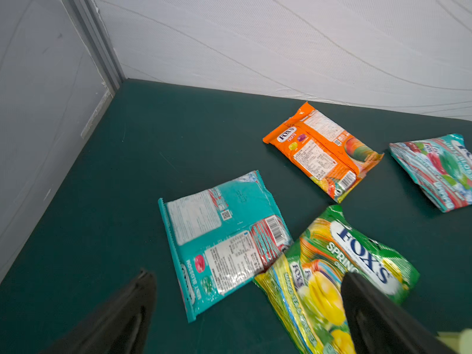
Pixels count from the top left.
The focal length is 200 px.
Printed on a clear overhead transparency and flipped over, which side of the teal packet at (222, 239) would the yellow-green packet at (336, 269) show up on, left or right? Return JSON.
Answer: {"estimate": "left"}
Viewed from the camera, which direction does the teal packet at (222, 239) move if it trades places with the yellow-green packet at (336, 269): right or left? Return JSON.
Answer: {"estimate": "right"}
